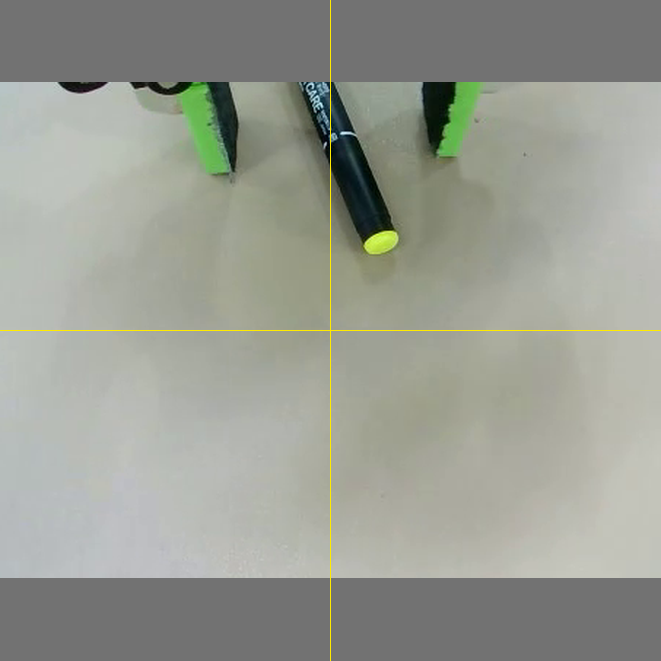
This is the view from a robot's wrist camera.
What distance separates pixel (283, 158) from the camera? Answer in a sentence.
Pixel (283, 158) sits about 14.9 cm away.
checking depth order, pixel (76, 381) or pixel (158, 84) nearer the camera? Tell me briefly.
Pixel (158, 84), by the look of it.
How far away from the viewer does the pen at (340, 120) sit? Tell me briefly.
Roughly 14.1 cm.
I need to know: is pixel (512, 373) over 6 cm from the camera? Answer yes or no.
Yes
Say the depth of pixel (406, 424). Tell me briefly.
Roughly 12.3 cm.
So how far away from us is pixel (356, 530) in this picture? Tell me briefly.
Depth: 11.6 cm.
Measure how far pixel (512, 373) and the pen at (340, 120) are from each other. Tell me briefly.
Roughly 8.3 cm in a straight line.
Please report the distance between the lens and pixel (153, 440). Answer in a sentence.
The depth is 12.5 cm.
